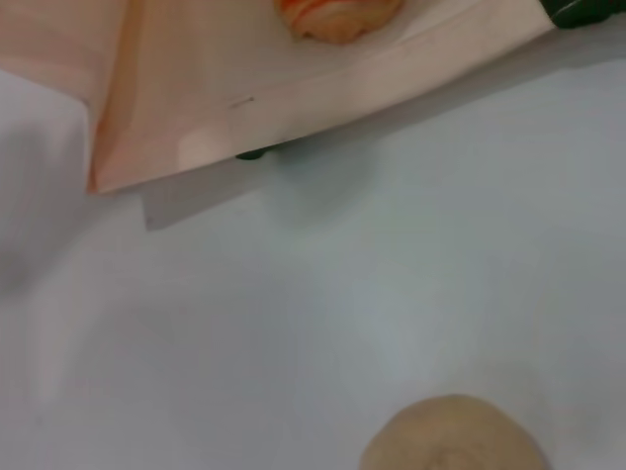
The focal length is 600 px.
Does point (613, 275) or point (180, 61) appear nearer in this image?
point (613, 275)

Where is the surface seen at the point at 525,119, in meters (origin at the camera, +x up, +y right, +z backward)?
(0.050, 0.091, -0.257)

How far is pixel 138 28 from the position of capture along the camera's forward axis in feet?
1.10

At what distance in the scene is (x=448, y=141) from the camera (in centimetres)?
26.7

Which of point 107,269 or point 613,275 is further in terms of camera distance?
point 107,269

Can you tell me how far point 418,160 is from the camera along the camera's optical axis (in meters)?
0.27

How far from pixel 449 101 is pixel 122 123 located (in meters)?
0.17

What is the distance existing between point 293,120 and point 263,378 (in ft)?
0.39

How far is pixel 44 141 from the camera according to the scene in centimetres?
35.9

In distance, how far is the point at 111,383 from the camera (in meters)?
0.29

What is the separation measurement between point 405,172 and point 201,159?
98mm

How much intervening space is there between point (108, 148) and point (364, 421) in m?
0.19

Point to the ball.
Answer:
(455, 439)

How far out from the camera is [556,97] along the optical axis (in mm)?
256

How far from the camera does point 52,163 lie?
0.35 meters

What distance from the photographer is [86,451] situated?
0.922ft

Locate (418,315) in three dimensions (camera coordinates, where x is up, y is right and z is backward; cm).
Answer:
(-3.3, 4.4, -24.6)
